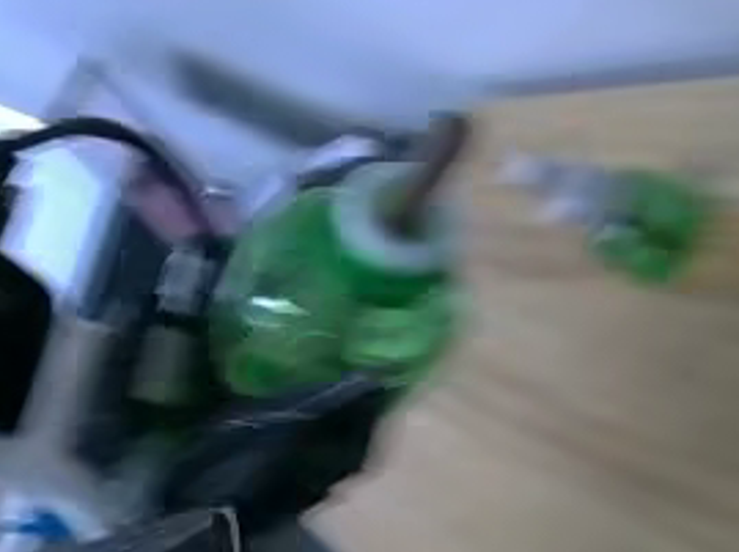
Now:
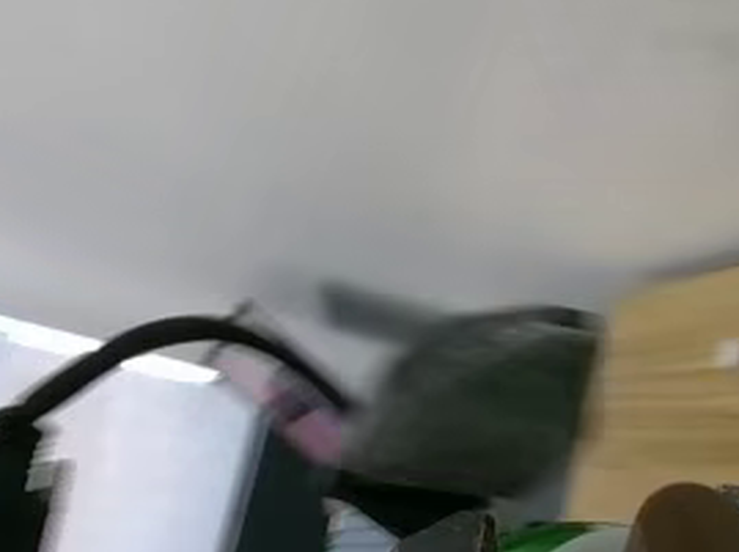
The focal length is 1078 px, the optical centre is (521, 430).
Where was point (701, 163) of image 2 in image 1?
out of view
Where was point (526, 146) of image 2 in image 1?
out of view
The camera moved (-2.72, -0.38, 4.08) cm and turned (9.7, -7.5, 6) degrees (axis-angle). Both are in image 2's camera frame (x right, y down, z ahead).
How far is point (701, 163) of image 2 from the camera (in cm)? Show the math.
In image 1: out of view, so can't triangulate
Depth by eye ≈ 47.6 cm
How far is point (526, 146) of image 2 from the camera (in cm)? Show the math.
In image 1: out of view, so can't triangulate
Depth by eye ≈ 50.7 cm
